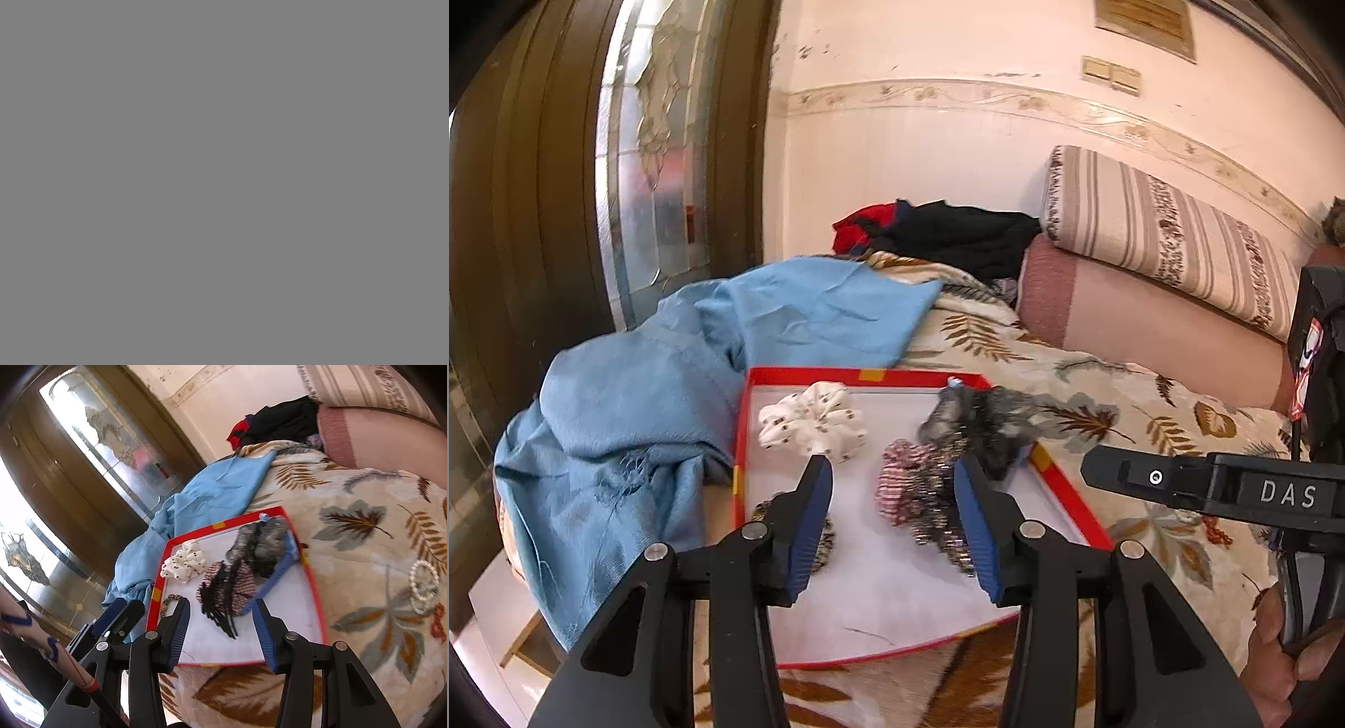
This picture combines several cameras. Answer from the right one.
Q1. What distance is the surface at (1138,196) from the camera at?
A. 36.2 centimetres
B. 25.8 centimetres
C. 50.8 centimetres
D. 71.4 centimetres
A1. C. 50.8 centimetres

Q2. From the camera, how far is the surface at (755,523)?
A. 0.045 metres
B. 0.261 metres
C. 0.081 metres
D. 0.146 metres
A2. C. 0.081 metres

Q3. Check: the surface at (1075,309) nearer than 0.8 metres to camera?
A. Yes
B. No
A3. A. Yes

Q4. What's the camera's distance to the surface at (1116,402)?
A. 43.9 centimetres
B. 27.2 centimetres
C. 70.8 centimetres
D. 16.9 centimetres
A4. A. 43.9 centimetres

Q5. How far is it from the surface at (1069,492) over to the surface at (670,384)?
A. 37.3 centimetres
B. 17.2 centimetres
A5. A. 37.3 centimetres

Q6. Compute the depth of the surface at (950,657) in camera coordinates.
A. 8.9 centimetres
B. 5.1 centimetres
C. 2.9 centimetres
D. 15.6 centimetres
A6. D. 15.6 centimetres

